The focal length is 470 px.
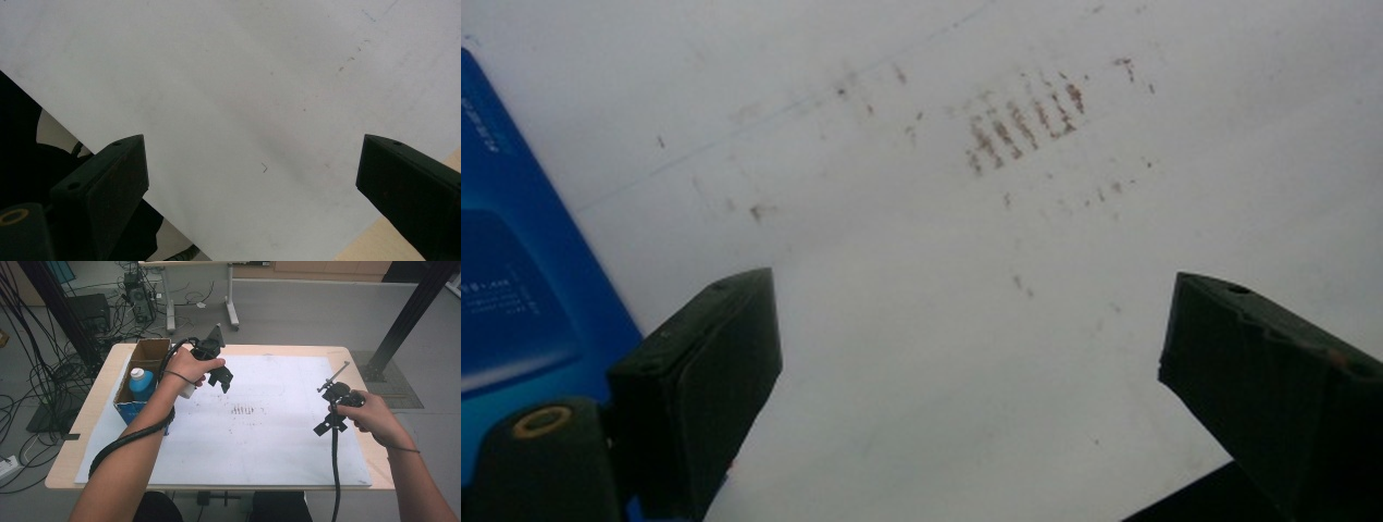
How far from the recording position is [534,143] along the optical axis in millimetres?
231

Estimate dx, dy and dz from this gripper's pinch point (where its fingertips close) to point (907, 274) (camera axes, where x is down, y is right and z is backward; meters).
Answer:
(0.000, -0.017, -0.142)

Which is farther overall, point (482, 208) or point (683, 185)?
point (683, 185)

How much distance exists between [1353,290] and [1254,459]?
11.70 inches

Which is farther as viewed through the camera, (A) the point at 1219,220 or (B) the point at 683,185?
(A) the point at 1219,220

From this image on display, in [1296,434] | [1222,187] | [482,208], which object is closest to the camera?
[1296,434]

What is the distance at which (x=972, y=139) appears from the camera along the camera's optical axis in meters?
0.252

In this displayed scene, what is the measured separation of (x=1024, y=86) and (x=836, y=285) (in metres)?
0.147

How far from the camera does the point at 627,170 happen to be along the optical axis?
236 millimetres

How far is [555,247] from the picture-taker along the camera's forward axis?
0.212 metres

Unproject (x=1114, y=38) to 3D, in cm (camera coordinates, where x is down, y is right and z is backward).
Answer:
(-12.1, 10.4, -25.4)

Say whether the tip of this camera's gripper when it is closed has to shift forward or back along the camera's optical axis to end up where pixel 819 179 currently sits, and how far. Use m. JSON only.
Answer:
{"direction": "forward", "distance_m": 0.133}

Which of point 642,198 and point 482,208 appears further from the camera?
point 642,198

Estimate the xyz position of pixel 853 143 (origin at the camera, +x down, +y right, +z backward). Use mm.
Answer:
(-62, -36, -246)

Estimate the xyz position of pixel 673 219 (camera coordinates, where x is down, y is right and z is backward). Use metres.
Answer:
(-0.022, -0.128, -0.241)

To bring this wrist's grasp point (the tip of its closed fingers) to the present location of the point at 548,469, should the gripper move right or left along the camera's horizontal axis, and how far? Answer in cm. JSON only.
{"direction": "left", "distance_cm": 5.1}

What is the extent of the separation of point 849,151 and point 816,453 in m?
0.165

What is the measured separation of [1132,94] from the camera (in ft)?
0.847

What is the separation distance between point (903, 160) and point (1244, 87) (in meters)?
0.198

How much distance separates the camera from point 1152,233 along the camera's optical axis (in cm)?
26.7

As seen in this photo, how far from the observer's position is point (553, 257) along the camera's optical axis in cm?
20.6

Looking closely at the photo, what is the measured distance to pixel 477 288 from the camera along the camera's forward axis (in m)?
0.162

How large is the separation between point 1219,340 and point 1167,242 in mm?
210

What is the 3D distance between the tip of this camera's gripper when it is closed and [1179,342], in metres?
0.047

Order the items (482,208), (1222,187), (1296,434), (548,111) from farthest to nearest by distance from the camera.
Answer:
(1222,187) > (548,111) > (482,208) > (1296,434)

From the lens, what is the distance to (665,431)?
0.062 m

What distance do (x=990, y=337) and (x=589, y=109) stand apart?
23.6cm
